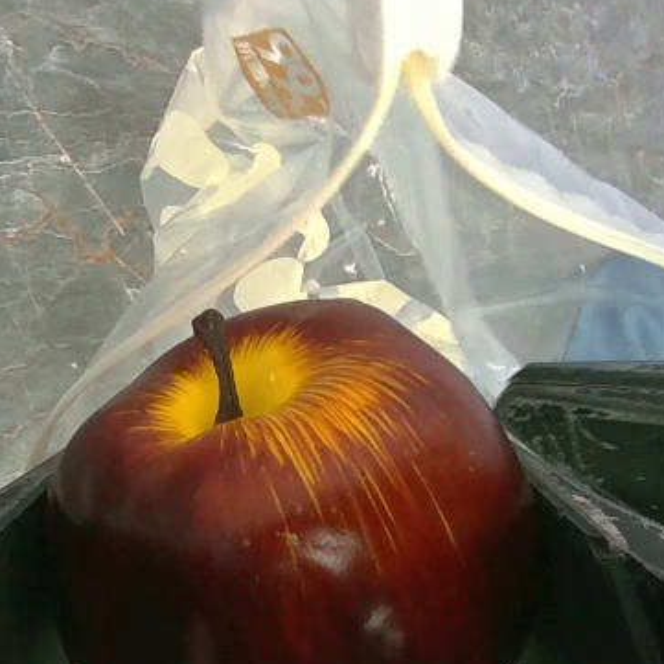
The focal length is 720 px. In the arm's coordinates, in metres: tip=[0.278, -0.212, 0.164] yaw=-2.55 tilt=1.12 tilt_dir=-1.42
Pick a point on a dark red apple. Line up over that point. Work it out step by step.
Dark red apple: pixel (295, 554)
Where the gripper would land: (22, 442)
Gap right in the picture ~ -0.045 m, ignoring height (the point only appears right of the landing spot because of the viewpoint)
Gap up in the picture ~ -0.007 m
Picture right, in the arm's axes = (cos(yaw), sin(yaw)) = (cos(-2.55), sin(-2.55)) = (-0.830, -0.558)
Picture up, in the arm's axes = (-sin(yaw), cos(yaw)) = (0.558, -0.830)
Move = gap right * picture right + gap up * picture up = -0.045 * (-0.830, -0.558) + (-0.007) * (0.558, -0.830) = (0.033, 0.031) m
Goal = tip + move = (0.278, -0.212) + (0.033, 0.031) = (0.311, -0.181) m
Length of the move = sqrt(0.033**2 + 0.031**2) = 0.045 m
Lined up before moving (within 0.02 m)? 0.045 >= 0.02, so no
